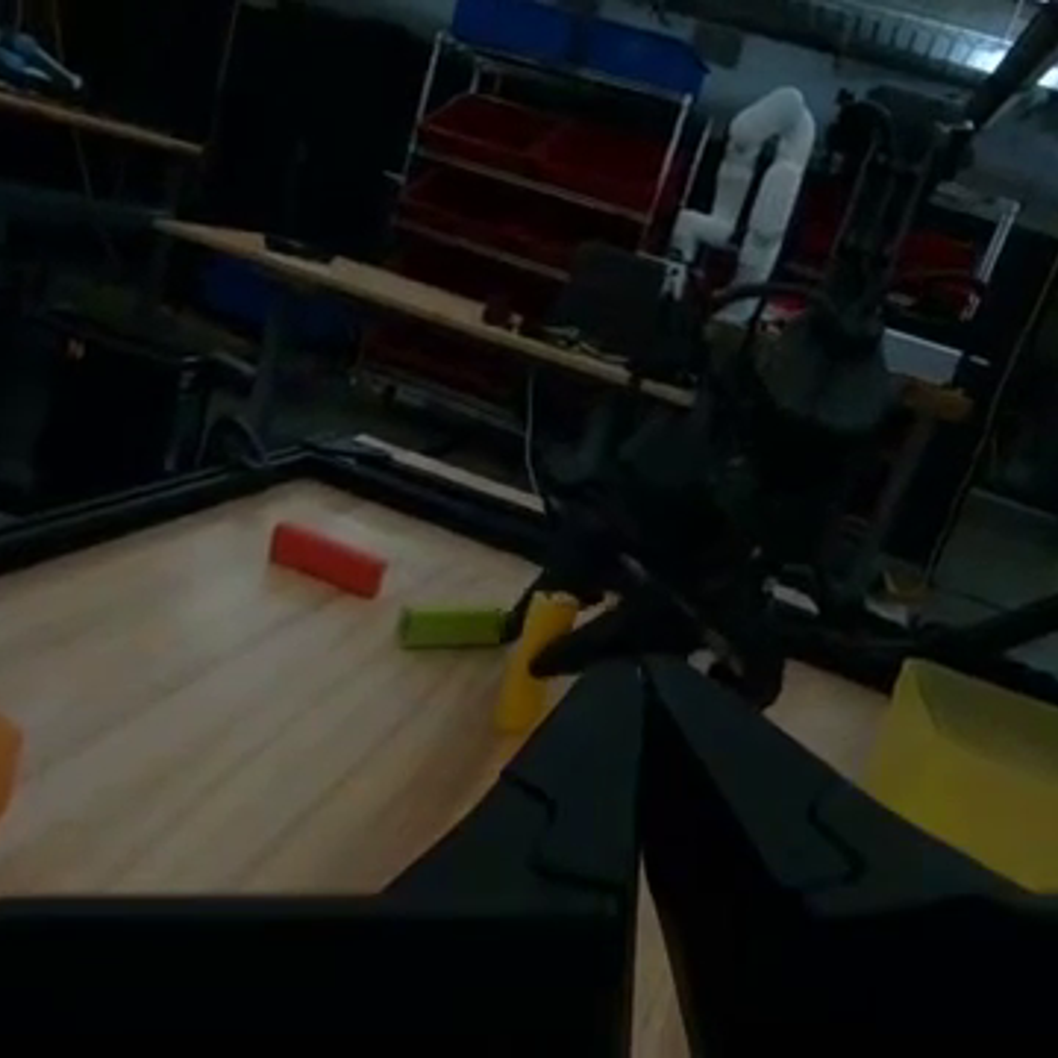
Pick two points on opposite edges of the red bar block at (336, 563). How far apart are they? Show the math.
Actual size ≈ 7.8 cm
Edges: (271, 538), (381, 581)
Apparent size = √((381 - 271)² + (581 - 538)²) = 118 px
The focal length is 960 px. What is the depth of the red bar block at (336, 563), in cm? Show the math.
Depth = focal length × actual size / apparent size = 960 × 7.8 / 118 = 63.5 cm
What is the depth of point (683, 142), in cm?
340.8
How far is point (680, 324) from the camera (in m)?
2.67
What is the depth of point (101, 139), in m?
3.32
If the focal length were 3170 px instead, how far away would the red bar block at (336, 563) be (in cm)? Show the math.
Depth = focal length × actual size / apparent size = 3170 × 7.8 / 118 = 209.5 cm
